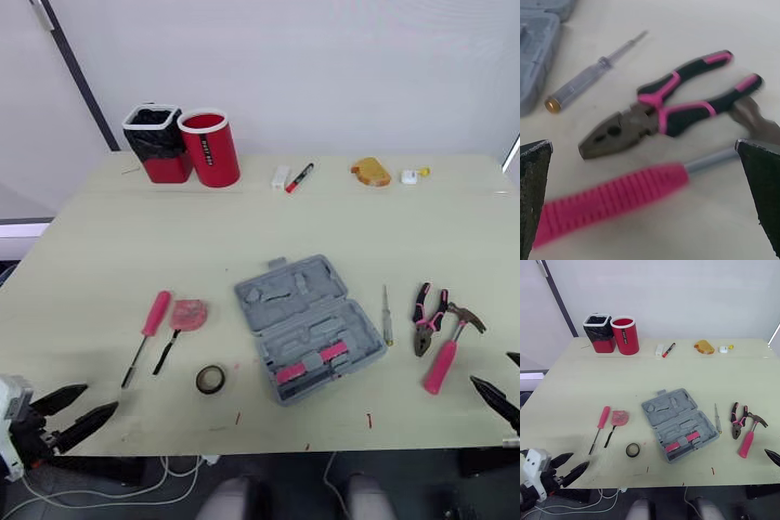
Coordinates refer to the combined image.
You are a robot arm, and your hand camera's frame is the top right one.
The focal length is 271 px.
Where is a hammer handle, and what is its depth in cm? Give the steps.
Position in the image: (612, 202)
Edge pixels: (600, 184), (613, 217)
Size in the image = sqrt((613 - 600)^2 + (217 - 184)^2) = 35 px
Physical size ≈ 2.2 cm
Distance = focal length * physical size / size in the image = 271 * 2.2 / 35 = 17.0 cm
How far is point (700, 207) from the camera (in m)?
0.16
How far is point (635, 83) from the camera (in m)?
0.24
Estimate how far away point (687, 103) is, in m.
0.20
